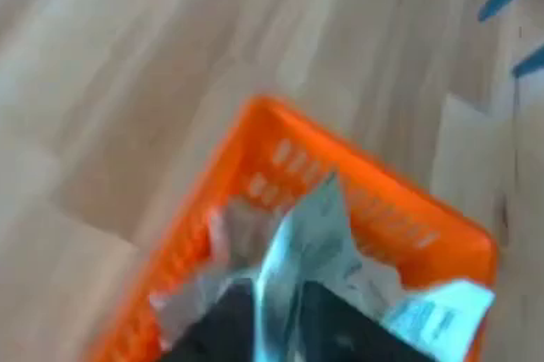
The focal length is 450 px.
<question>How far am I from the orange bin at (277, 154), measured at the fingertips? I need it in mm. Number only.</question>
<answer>91</answer>
